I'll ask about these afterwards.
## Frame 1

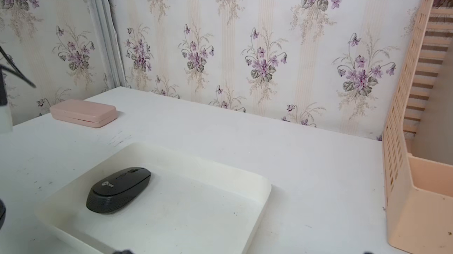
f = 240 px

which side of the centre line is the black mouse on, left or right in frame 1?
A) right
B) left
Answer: B)
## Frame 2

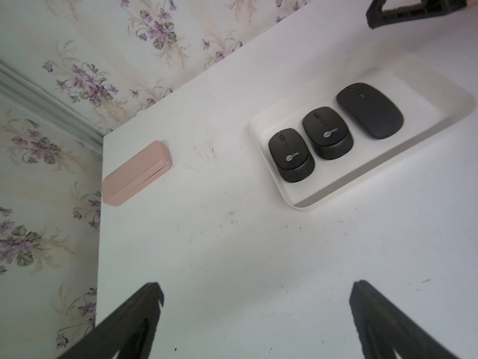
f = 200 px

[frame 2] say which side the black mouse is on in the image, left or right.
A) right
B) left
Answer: A)
